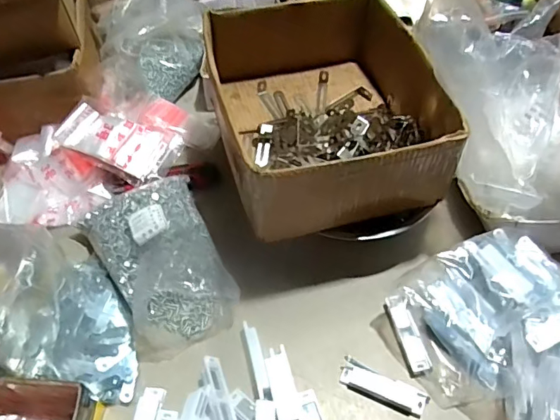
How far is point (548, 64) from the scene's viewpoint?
64.2 cm

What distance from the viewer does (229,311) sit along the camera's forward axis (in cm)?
59.9

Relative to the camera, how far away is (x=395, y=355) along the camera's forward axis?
56.5 centimetres

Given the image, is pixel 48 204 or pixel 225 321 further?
pixel 48 204

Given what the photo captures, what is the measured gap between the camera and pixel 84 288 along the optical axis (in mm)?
582

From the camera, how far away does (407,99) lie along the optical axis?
2.169ft

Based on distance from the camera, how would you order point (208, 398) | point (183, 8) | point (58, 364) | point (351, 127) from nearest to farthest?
1. point (208, 398)
2. point (58, 364)
3. point (351, 127)
4. point (183, 8)

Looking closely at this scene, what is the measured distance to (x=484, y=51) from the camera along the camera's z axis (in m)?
0.657

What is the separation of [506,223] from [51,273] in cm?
54.9

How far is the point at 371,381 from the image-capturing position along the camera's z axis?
21.29 inches

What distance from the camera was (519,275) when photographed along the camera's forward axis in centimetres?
53.6

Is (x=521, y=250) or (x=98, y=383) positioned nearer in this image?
(x=98, y=383)

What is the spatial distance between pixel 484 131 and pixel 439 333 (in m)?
0.267

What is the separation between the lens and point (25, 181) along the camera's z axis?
2.274 ft

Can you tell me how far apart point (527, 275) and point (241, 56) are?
0.470 metres

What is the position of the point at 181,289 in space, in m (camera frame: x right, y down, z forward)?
(-0.122, 0.098, 0.610)

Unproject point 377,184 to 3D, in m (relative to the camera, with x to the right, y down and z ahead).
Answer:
(0.108, -0.029, 0.544)

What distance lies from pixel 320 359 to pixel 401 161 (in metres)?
0.243

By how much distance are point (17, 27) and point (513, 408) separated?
2.510ft

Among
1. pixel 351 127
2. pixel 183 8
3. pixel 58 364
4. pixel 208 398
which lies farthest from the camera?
pixel 183 8

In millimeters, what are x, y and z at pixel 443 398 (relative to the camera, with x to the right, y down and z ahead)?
(179, 207, 532)

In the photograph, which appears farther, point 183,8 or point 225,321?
point 183,8

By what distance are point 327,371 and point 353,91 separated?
39.9 cm
